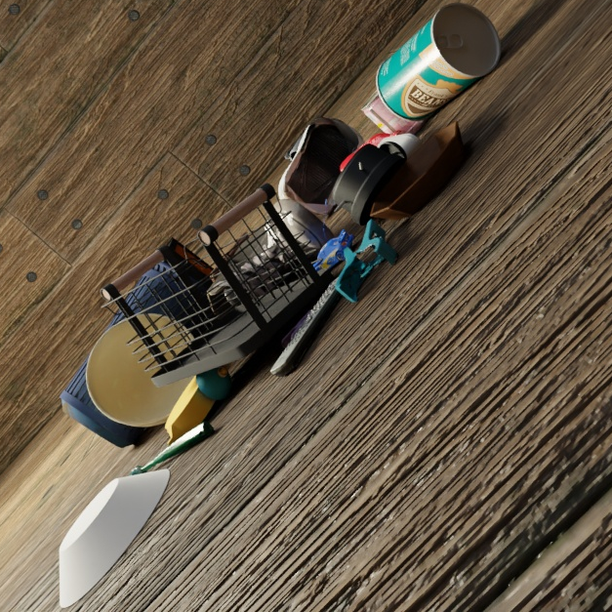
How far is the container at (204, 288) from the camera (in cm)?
100.8
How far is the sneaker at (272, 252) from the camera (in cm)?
114.1
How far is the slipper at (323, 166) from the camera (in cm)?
142.7
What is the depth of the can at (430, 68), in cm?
117.1
